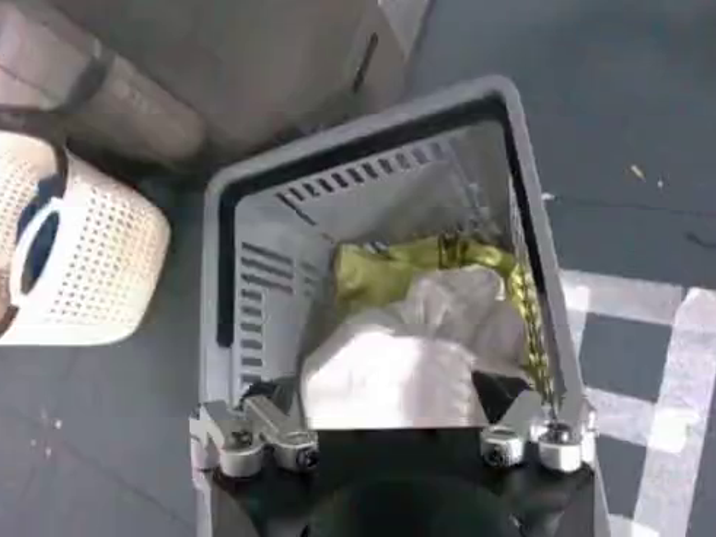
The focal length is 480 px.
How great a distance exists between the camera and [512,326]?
1.335 ft

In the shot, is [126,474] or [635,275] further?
[126,474]

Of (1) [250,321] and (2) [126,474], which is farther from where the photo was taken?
(2) [126,474]

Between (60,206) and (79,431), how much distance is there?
1.176 feet

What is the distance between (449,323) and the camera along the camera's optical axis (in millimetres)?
416

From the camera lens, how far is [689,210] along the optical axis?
41.4cm

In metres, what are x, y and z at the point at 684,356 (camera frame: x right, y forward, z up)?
(0.269, 0.387, -0.073)

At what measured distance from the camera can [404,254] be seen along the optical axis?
49.2cm

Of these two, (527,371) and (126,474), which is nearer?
(527,371)

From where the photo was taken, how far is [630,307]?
0.415 meters

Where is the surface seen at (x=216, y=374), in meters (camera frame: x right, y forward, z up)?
(-0.115, 0.393, -0.086)

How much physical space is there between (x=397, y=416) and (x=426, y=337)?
68mm

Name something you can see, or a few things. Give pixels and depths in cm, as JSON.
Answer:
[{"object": "white woven hamper", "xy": [45, 241], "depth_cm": 54.6}, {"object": "white cloth", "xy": [395, 365], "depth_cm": 39.6}]

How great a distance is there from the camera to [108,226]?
22.92 inches

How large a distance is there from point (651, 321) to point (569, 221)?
11.6 cm

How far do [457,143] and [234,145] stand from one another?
8.08 inches

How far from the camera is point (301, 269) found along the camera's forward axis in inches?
19.22

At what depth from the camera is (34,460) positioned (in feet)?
2.383
